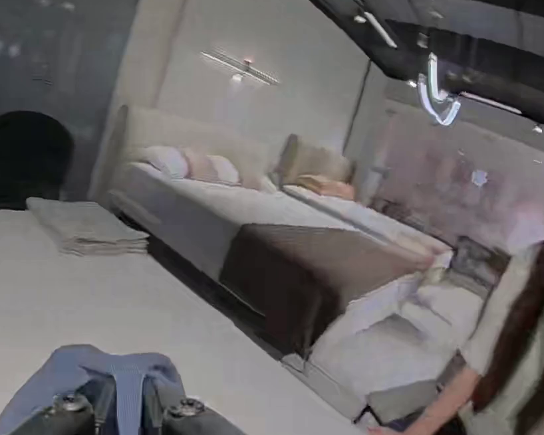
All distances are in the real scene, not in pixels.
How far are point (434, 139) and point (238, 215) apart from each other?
496.8cm

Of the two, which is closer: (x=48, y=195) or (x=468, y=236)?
(x=48, y=195)

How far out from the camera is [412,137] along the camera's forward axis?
6253 mm

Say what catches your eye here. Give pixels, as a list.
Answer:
- blue cloth [125,412]

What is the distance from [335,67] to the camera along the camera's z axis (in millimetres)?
4994

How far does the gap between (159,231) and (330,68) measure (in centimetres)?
354.7

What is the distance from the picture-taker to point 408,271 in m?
2.770

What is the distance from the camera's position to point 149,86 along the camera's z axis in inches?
118.90

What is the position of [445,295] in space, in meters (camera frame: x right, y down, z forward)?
(1.905, 0.785, 3.858)

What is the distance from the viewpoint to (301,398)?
2.496 ft

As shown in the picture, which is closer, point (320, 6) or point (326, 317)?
point (326, 317)

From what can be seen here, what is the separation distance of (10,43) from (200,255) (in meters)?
1.972

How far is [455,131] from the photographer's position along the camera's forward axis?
5.801 meters

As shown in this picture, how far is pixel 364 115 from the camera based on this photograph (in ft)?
19.529

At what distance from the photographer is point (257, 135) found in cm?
426.1

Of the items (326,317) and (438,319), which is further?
(438,319)

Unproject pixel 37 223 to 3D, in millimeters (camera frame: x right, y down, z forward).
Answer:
(-736, 18, 1035)

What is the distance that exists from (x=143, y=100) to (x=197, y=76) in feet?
1.997
